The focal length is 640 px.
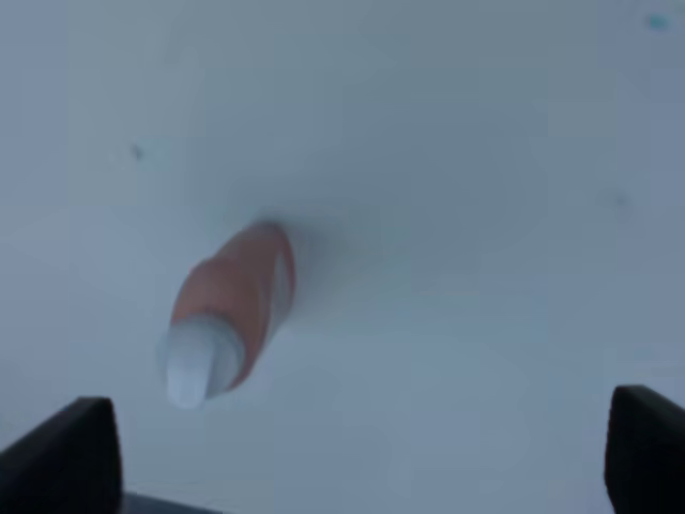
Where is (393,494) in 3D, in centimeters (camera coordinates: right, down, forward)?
(2.7, 12.1, 33.8)

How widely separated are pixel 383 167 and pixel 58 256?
0.166 m

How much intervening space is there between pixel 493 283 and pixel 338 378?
0.091 metres

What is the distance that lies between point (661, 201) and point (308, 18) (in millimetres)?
186

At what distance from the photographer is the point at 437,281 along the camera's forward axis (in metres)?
0.317

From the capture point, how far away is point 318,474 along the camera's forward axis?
0.339m

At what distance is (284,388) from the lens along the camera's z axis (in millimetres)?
329

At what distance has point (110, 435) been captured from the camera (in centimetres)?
11.6

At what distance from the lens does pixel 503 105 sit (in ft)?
0.993

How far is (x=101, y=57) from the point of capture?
0.308 m

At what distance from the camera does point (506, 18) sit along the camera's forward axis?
297 mm

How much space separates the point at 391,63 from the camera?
301mm

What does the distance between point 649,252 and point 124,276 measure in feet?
0.836

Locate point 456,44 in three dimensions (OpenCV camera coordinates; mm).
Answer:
(53, -100, 299)

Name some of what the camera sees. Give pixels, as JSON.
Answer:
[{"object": "bottle", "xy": [230, 311]}]
